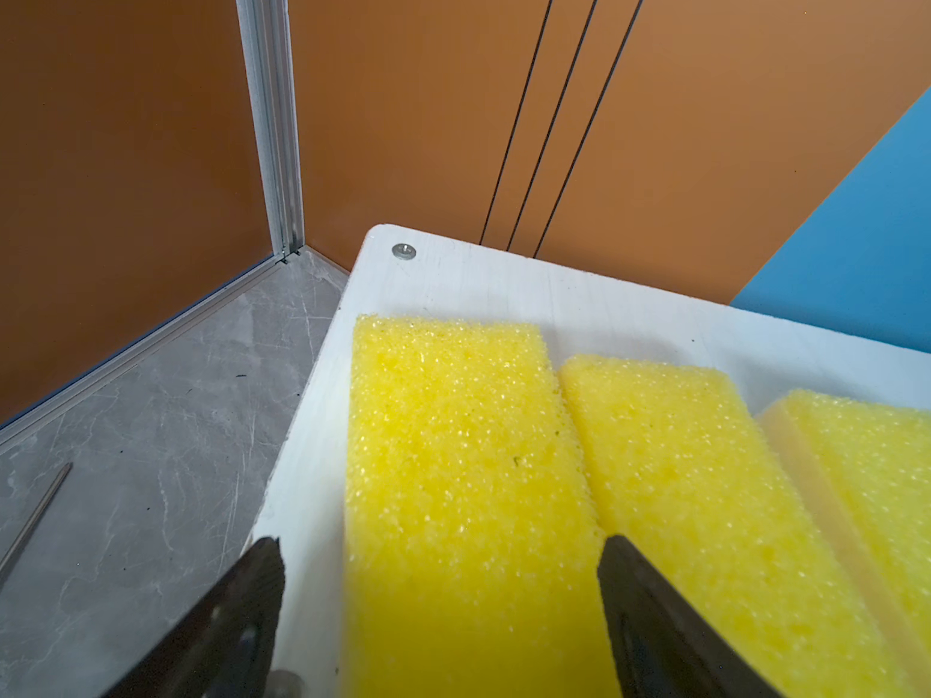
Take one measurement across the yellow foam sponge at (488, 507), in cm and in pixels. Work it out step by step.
Physical size ≈ 6.6 cm
Edge pixels: (345, 507), (594, 507)
Size in pixels = 594 - 345 = 249 px
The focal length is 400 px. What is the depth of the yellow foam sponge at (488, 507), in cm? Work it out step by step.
Distance from the camera = focal length * physical size / size in pixels = 400 * 6.6 / 249 = 10.6 cm
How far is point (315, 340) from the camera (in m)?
0.589
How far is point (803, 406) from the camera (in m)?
0.153
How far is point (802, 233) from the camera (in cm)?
35.3
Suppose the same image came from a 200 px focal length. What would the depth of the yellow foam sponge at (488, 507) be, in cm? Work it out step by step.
Distance from the camera = focal length * physical size / size in pixels = 200 * 6.6 / 249 = 5.3 cm
